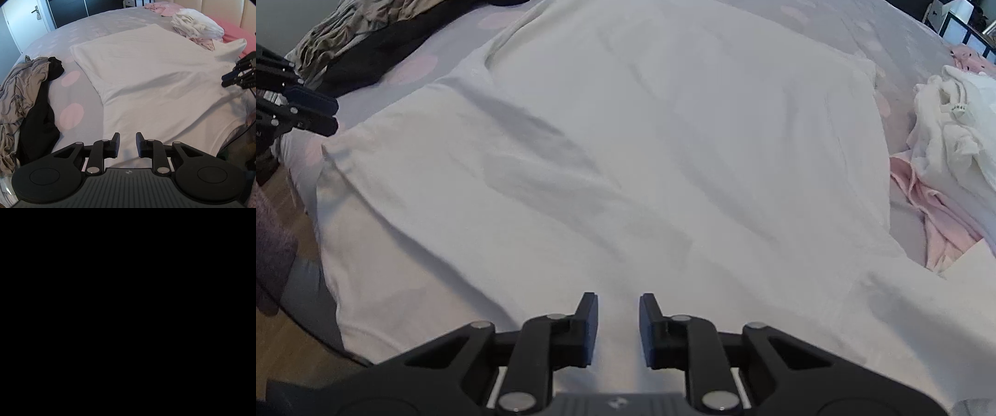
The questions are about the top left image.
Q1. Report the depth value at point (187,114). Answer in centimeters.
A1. ~24.6 cm

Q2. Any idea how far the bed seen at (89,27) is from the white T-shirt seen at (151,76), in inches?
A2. ~31.9 in

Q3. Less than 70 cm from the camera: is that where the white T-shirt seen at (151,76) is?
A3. yes

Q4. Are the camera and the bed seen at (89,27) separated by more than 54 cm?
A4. yes

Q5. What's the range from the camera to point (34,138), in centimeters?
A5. ~20.9 cm

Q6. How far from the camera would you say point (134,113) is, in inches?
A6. ~9.9 in

